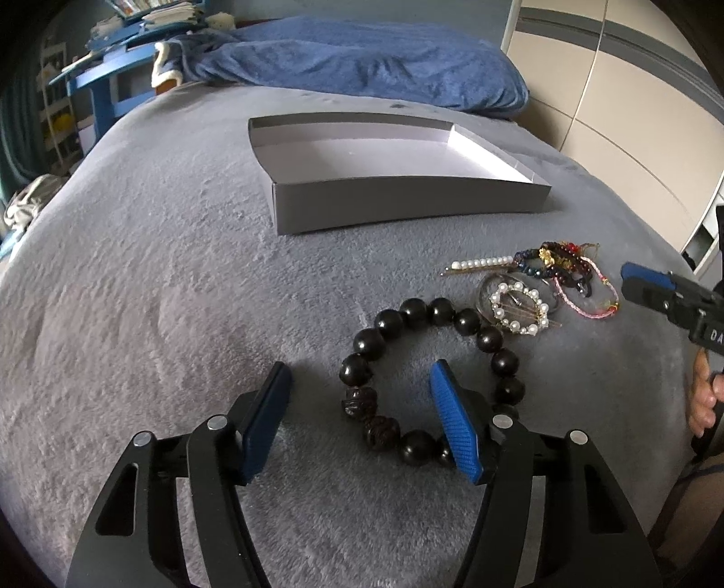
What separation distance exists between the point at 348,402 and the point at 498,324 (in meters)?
0.096

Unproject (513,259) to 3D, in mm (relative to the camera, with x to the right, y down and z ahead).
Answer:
(113, -29, 185)

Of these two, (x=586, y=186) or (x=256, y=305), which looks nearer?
(x=256, y=305)

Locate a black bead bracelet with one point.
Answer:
(489, 339)

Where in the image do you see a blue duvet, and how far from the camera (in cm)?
[362, 59], 67.9 cm

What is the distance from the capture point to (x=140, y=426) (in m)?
0.081

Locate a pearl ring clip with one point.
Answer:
[519,308]

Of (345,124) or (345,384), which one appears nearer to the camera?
(345,384)

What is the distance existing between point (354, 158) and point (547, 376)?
0.261 m

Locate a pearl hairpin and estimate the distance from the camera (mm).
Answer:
[480,263], 173 mm

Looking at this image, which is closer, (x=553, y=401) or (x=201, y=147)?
(x=553, y=401)

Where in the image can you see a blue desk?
(104,86)

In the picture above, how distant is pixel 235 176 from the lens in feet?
0.712

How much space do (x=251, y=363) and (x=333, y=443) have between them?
0.049 m

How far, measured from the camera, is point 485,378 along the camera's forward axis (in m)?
0.122

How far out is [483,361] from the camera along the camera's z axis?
128 mm

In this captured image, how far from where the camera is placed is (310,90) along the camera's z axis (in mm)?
705

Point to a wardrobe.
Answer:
(634, 113)

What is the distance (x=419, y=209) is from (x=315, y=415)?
15.5cm

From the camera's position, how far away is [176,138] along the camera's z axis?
28.7 centimetres

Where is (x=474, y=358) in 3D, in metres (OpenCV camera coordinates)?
(0.056, 0.030, 0.128)

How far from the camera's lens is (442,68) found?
725 millimetres

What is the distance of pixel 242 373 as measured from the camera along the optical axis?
0.108 metres
